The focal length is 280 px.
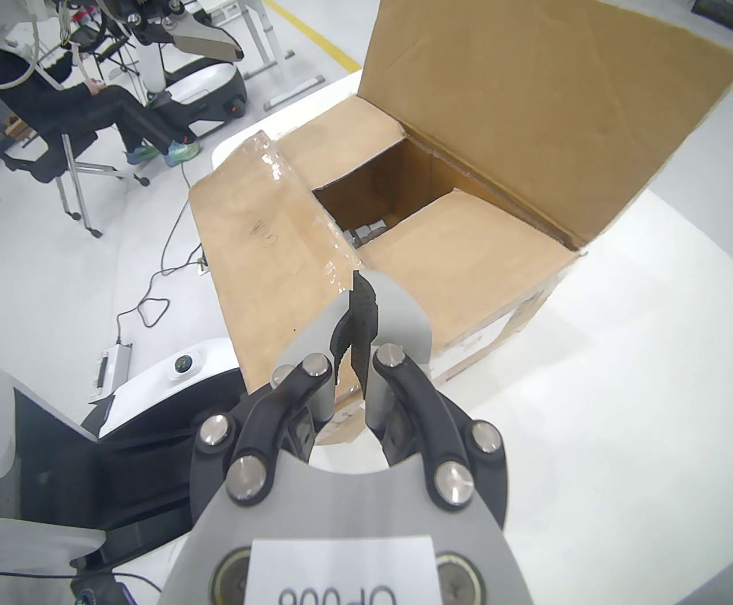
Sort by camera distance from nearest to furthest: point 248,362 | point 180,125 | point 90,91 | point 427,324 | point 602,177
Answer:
point 427,324 → point 602,177 → point 248,362 → point 90,91 → point 180,125

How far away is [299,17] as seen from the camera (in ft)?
7.83

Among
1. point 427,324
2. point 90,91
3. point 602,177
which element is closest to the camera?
point 427,324

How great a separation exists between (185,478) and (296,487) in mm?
775

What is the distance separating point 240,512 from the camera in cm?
5.1

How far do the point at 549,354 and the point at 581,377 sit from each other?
0.118ft

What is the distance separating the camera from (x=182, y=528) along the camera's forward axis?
0.55m

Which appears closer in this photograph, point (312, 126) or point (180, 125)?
point (312, 126)

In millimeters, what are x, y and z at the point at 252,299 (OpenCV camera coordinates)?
(-89, 6, 224)

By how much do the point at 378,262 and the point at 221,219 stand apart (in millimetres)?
175

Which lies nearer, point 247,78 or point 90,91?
point 90,91

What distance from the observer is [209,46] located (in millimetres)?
192

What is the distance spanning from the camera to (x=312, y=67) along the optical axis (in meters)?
1.91

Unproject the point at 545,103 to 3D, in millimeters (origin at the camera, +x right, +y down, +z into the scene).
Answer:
(119, -121, 164)

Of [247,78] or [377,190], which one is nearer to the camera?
[377,190]

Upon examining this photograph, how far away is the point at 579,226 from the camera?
171mm

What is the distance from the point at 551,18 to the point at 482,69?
0.05 metres

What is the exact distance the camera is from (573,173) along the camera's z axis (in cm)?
16.4

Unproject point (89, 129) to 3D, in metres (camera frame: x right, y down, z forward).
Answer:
(-1.612, -0.971, 1.484)

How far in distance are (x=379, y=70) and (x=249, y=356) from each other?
31.2 cm

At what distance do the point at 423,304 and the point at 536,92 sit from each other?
15.7 centimetres

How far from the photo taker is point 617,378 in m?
0.26

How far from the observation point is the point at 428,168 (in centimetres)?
27.7
